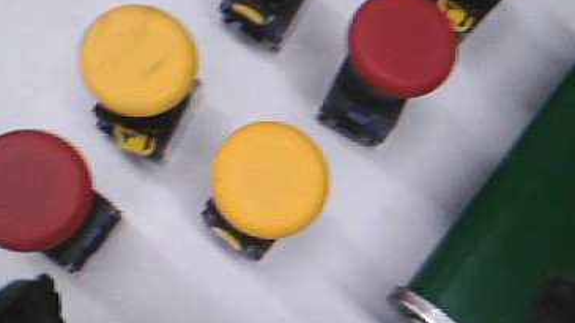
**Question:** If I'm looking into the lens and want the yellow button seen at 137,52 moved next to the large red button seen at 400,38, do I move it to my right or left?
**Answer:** Left.

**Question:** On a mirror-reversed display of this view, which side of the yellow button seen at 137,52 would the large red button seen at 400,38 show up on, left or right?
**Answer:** Left.

